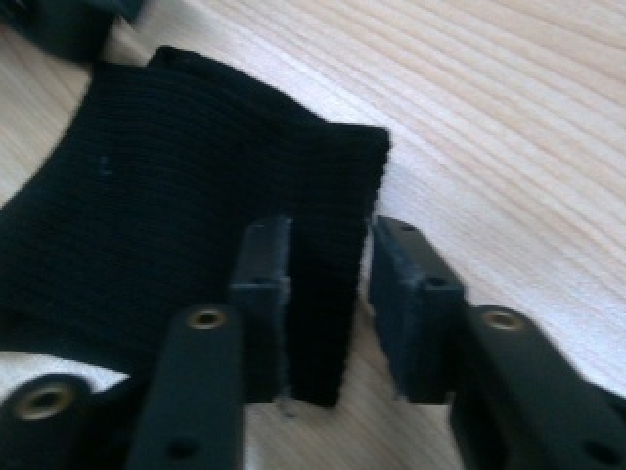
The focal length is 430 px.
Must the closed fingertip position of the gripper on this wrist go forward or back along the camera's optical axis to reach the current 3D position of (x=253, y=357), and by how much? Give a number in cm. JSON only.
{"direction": "back", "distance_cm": 4.0}

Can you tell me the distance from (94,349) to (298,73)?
107mm

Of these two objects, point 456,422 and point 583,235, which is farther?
point 583,235

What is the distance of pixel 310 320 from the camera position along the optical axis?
9.4 cm

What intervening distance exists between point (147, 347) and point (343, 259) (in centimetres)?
4.7

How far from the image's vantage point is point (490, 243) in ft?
0.403

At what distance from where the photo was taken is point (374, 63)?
0.148 metres

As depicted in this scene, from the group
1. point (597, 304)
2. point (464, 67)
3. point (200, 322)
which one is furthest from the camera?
point (464, 67)

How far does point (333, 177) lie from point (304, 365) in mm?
44

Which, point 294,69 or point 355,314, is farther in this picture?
point 294,69

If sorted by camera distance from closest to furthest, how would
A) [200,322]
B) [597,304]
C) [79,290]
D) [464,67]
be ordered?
[200,322], [79,290], [597,304], [464,67]

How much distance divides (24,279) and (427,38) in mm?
145

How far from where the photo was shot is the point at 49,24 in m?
0.109

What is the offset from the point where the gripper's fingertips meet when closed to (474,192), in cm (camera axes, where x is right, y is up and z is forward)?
(4.6, 1.9, 1.6)

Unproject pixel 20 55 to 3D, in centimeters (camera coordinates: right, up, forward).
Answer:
(-10.8, 6.6, 15.0)

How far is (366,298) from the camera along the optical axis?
10.0 centimetres

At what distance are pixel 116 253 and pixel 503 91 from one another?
12.9cm

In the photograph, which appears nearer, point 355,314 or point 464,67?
point 355,314

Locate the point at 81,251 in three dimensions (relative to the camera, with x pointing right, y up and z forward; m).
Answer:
(-0.056, -0.004, 0.099)

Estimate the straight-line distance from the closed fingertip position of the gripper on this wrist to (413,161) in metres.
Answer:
0.046

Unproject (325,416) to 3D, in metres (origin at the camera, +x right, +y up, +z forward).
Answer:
(0.003, -0.044, 0.104)

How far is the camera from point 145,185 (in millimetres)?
105

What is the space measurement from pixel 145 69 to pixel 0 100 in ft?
0.220

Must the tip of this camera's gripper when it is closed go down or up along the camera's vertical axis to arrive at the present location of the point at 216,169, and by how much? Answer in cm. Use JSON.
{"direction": "up", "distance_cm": 2.3}

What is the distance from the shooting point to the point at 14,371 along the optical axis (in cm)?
9.8

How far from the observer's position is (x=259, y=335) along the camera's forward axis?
0.072m

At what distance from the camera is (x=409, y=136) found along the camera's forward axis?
13.7 centimetres
